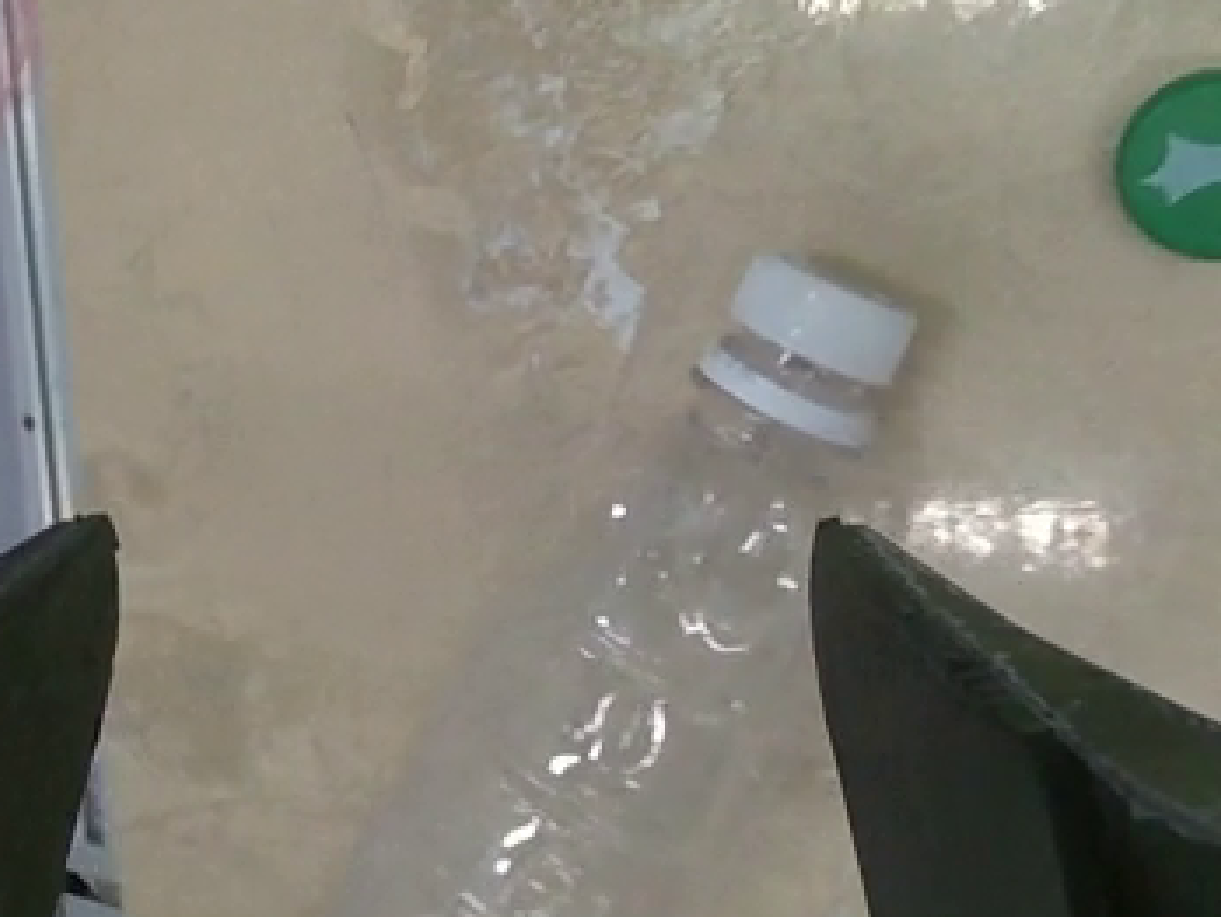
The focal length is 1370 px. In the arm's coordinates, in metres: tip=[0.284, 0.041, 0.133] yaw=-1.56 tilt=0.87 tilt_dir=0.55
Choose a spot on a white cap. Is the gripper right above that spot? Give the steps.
White cap: at (820, 320)
Going straight down, the gripper lands at: (759, 410)
Offset right in the image ≈ 0.008 m
Offset up in the image ≈ 0.016 m
Image right, in the arm's axes = (cos(yaw), sin(yaw)) = (cos(-1.56), sin(-1.56)) = (0.011, -1.000)
Image up, in the arm's axes = (-sin(yaw), cos(yaw)) = (1.000, 0.011)
Move = offset right × image right + offset up × image up = 0.008 × (0.011, -1.000) + 0.016 × (1.000, 0.011) = (0.016, -0.008) m
Target = tip + move = (0.284, 0.041) + (0.016, -0.008) = (0.300, 0.033) m
Distance to move = √(0.016² + (-0.008)²) = 0.018 m
Lined up (within 0.02 m)? 0.018 < 0.02, so yes
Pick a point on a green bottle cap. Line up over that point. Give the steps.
Green bottle cap: at (1219, 166)
Going straight down, the gripper lands at: (759, 410)
Offset right in the image ≈ 0.063 m
Offset up in the image ≈ 0.040 m
Image right, in the arm's axes = (cos(yaw), sin(yaw)) = (cos(-1.56), sin(-1.56)) = (0.011, -1.000)
Image up, in the arm's axes = (-sin(yaw), cos(yaw)) = (1.000, 0.011)
Move = offset right × image right + offset up × image up = 0.063 × (0.011, -1.000) + 0.040 × (1.000, 0.011) = (0.041, -0.063) m
Target = tip + move = (0.284, 0.041) + (0.041, -0.063) = (0.325, -0.022) m
Distance to move = √(0.041² + (-0.063)²) = 0.075 m
Already lined up (within 0.02 m)? 0.075 ≥ 0.02, so no
